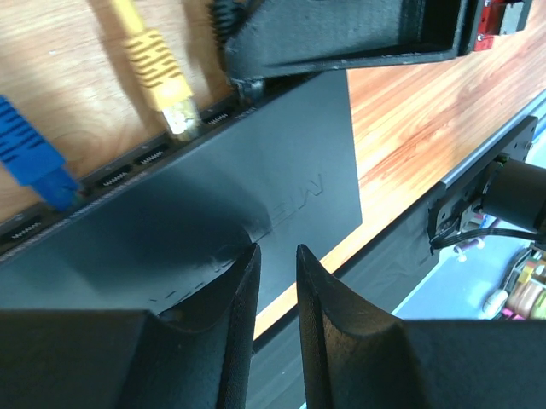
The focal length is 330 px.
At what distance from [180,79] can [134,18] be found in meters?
0.02

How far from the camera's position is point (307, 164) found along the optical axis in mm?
149

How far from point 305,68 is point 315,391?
0.10 m

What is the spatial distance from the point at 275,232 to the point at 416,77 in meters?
0.15

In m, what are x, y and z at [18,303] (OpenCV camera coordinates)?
(-0.074, 0.027, 0.093)

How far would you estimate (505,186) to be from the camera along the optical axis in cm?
32.6

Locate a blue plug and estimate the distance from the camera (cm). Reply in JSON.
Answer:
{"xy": [30, 163], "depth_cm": 8.7}

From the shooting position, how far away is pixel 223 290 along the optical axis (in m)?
0.09

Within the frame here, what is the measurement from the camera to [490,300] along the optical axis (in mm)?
670

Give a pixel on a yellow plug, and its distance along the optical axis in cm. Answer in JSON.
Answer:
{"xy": [158, 69], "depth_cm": 10.3}

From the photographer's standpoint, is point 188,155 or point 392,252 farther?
point 392,252

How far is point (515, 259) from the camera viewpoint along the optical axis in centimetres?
68.0

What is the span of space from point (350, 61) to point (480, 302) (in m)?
0.69

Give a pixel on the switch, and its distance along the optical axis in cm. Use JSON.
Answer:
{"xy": [214, 188], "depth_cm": 12.2}

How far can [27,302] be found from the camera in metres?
0.09

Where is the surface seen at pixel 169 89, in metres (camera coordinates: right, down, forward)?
(-0.035, -0.037, 0.106)

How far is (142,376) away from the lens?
0.03 metres

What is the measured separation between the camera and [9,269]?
0.09m

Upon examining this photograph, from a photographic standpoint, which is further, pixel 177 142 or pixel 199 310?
pixel 177 142

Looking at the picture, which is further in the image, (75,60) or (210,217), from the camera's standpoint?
(210,217)
